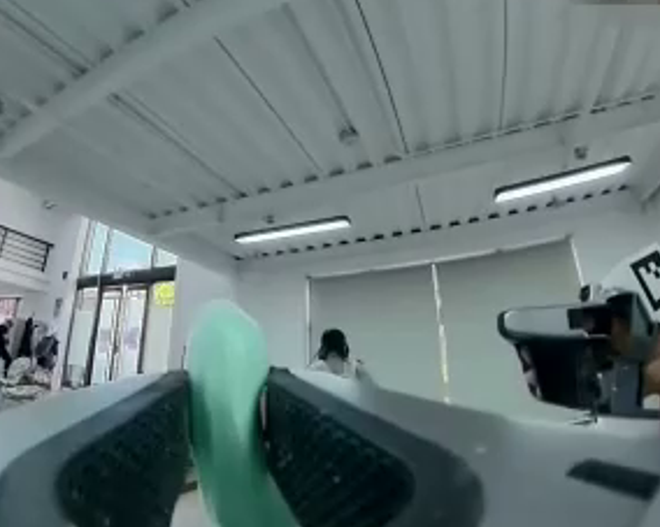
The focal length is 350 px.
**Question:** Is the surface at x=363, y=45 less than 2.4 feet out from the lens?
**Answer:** no

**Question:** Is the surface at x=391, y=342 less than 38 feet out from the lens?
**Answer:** yes

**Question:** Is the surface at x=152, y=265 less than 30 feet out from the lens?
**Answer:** yes

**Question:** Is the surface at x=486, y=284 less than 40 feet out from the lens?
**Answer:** yes

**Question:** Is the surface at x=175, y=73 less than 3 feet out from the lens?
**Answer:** no

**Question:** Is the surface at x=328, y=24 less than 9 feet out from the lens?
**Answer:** yes

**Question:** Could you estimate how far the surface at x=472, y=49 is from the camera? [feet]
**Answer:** roughly 6.0 feet

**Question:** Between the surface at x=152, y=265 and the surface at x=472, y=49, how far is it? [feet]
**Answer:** roughly 16.1 feet

